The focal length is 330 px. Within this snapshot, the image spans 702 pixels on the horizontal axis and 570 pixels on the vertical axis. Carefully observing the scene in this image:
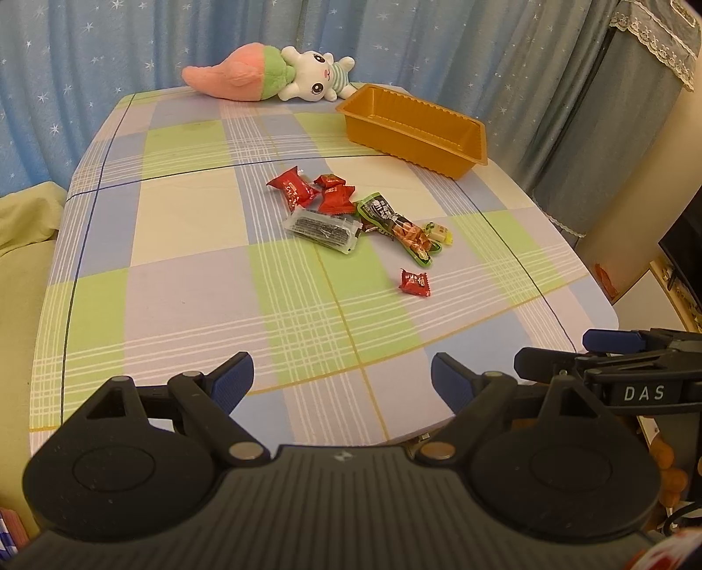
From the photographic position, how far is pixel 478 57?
859mm

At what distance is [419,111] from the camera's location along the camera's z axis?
2.067ft

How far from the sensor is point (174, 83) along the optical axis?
691 millimetres

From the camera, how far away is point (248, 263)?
0.36 meters

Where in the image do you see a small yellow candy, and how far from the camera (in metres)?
(439,231), 0.433 metres

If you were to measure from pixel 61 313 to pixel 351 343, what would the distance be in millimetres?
330

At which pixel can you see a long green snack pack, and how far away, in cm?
[396, 227], 39.5 cm

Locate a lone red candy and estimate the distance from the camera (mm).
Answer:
(415,283), 360 mm

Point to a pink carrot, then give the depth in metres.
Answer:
[272,77], 0.568 metres

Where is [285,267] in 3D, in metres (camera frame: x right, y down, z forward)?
(-0.064, -0.012, 0.364)

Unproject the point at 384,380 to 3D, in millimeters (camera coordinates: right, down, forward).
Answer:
(40, 97, 298)

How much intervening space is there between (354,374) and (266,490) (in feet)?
0.84

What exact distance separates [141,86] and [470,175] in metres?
0.85

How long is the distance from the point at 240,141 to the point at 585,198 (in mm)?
1434

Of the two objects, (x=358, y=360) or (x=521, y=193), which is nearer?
(x=358, y=360)

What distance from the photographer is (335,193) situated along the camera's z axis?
423 mm

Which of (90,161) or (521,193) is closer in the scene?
(90,161)

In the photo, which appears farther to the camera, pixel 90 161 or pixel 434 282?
pixel 90 161

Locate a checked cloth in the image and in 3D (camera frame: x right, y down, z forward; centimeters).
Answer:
(198, 284), at (-15.5, 0.7, 32.8)

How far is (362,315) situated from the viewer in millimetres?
341

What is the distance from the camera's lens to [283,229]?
1.315 ft

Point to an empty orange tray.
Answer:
[412, 127]

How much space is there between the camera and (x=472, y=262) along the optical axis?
1.387 feet
